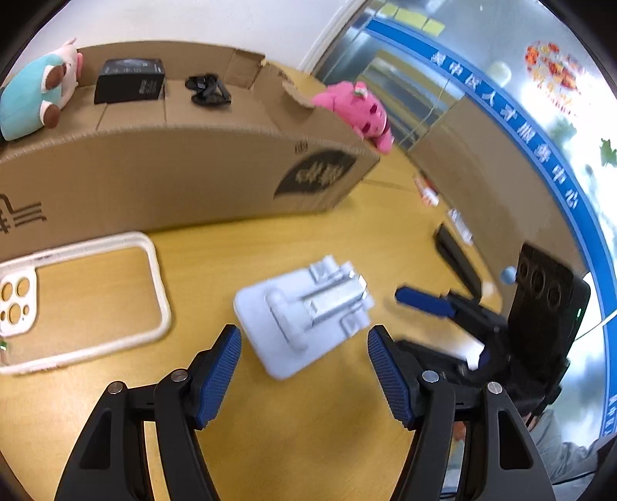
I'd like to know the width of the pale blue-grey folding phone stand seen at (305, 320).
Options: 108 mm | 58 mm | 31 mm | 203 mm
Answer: 58 mm
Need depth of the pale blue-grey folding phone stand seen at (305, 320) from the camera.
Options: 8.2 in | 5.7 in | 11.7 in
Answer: 5.7 in
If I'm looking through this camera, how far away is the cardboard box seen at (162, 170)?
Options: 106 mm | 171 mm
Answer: 106 mm
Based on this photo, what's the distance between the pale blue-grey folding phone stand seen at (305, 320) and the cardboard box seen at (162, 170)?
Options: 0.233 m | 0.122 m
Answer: 0.122 m
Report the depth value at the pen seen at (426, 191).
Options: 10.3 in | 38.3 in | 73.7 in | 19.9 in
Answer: 19.9 in
